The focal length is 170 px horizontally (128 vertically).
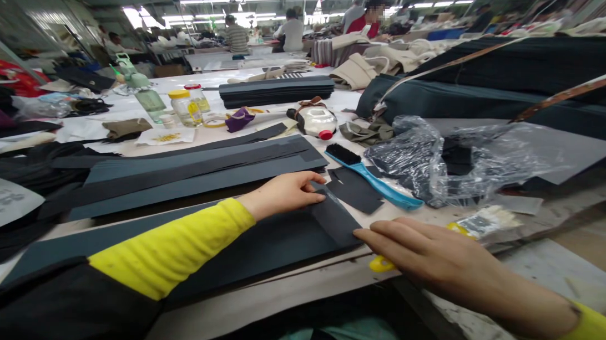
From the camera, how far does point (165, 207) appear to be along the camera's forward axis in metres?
0.278

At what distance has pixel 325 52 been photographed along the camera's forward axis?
1396 millimetres

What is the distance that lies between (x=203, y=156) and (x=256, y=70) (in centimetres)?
147.4

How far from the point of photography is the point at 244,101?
0.651 meters

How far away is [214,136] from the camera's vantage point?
0.484 m

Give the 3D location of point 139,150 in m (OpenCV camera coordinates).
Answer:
(-0.451, -0.072, 0.406)

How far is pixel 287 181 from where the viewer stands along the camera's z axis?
209 mm

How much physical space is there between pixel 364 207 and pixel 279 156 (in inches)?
7.76

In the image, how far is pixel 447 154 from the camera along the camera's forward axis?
0.408m

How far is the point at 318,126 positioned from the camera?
0.454 meters

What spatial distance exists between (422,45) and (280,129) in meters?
1.296

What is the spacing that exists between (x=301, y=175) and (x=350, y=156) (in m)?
0.193

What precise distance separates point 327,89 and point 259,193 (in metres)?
0.723

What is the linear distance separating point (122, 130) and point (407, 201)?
2.626 ft

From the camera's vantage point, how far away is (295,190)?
208mm

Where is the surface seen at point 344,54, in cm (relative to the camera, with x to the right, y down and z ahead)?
(26.1, -101.6, 120.5)

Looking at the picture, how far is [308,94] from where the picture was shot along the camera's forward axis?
0.710m

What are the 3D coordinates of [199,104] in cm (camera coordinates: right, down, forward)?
(-40.2, -34.0, 61.1)
